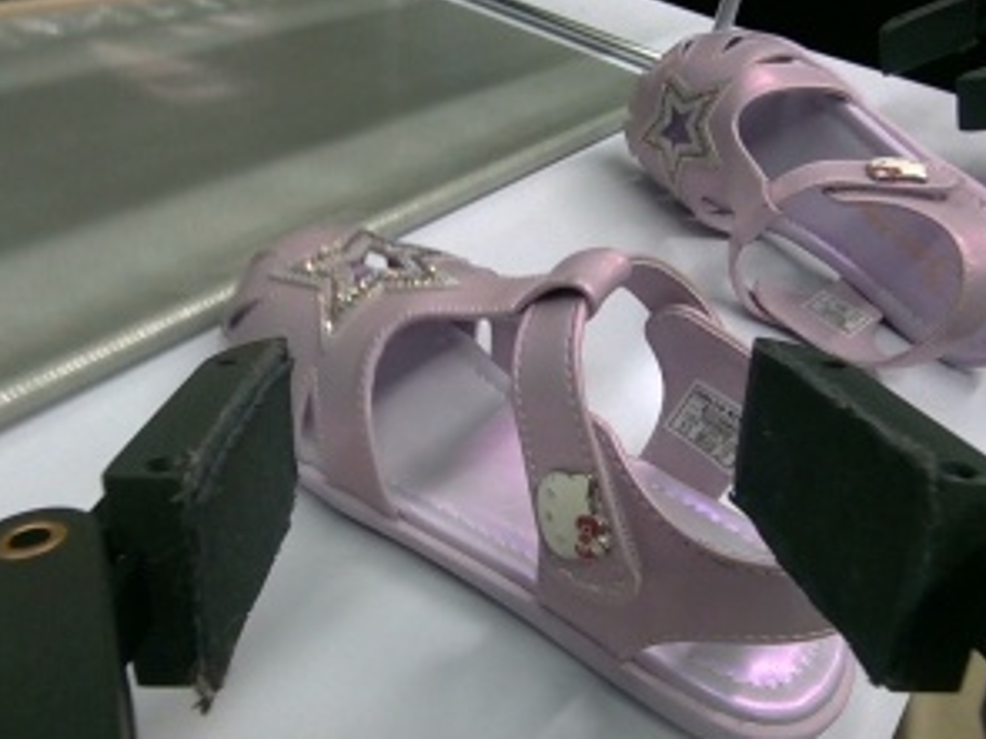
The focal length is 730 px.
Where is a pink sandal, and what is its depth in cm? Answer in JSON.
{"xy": [456, 449], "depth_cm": 18.6}
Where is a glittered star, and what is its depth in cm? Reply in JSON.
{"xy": [362, 265], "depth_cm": 18.0}
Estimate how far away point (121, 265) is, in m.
0.239
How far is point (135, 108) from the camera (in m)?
0.325
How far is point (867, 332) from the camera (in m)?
0.253
